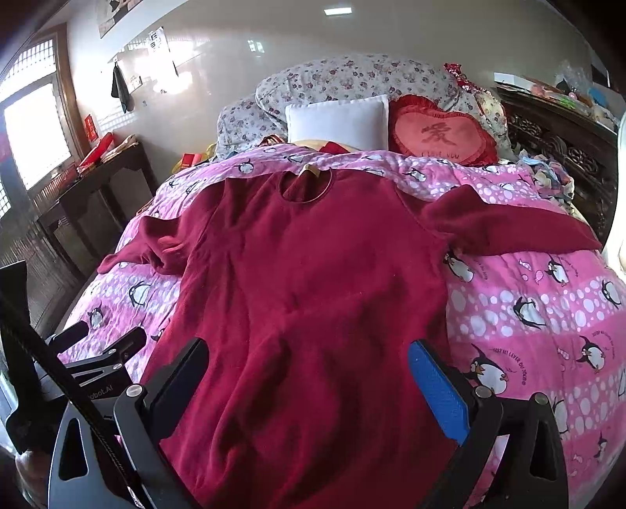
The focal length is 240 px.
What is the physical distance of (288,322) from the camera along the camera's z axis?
24.3cm

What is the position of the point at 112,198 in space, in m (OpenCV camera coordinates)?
(-2.015, -0.726, 1.778)

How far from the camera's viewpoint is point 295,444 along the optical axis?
0.16m

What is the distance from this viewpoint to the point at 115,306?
0.32m

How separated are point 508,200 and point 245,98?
1.14 metres

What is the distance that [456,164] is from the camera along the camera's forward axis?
457 mm

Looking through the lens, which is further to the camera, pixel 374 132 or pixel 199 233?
pixel 374 132

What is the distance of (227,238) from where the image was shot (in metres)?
0.35

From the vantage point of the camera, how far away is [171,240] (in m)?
0.37

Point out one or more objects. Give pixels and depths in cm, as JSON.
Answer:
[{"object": "white pillow", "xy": [339, 121], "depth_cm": 73.5}, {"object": "red heart-shaped cushion", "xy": [442, 131], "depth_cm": 64.3}]

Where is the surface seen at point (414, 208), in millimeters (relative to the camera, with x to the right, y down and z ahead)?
(146, -84, 303)

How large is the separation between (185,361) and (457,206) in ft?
1.17

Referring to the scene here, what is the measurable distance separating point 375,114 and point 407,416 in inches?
35.07

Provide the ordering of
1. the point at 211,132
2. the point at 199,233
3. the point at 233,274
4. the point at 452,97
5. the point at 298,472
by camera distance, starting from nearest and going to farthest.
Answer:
the point at 298,472, the point at 233,274, the point at 199,233, the point at 452,97, the point at 211,132

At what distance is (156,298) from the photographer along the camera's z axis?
0.33 m

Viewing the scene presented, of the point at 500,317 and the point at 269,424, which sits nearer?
the point at 269,424

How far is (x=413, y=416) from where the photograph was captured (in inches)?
6.27

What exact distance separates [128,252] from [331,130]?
73.0 cm
